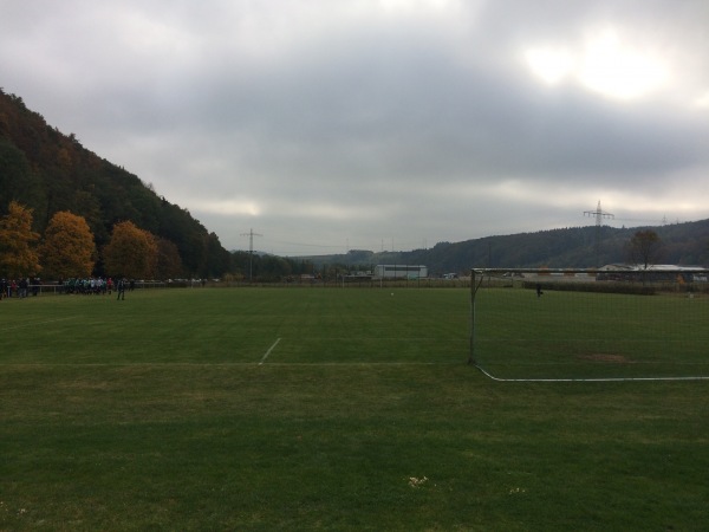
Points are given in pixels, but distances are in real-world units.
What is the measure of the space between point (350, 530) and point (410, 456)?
5.94 ft

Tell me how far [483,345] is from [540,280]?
7.56 m

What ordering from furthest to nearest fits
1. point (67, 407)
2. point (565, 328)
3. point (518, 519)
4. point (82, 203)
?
point (82, 203)
point (565, 328)
point (67, 407)
point (518, 519)

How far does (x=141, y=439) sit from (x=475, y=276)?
8987 mm

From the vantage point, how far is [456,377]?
10.9 meters

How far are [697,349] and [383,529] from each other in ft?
47.7

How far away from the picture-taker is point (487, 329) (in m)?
20.8

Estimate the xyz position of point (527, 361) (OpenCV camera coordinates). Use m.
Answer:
(4.05, 2.23, 13.17)

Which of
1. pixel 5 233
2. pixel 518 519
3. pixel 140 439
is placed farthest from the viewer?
pixel 5 233

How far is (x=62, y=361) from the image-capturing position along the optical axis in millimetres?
12766

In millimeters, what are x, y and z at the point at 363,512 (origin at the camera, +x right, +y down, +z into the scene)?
(71, 1966, 4492)

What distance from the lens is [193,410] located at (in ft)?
26.8

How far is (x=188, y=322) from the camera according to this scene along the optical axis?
2277 centimetres

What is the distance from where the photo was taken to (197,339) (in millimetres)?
16797

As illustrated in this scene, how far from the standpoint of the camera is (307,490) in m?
4.94

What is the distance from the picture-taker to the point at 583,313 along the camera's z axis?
91.1ft

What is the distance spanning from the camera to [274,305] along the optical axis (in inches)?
1391

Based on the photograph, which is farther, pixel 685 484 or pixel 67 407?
pixel 67 407

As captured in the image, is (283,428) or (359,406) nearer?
(283,428)

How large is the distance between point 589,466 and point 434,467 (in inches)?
61.4

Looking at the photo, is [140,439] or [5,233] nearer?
[140,439]

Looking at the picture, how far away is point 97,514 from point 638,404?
761cm

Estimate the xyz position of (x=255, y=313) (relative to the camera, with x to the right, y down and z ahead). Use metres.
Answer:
(-4.88, 2.37, 27.86)
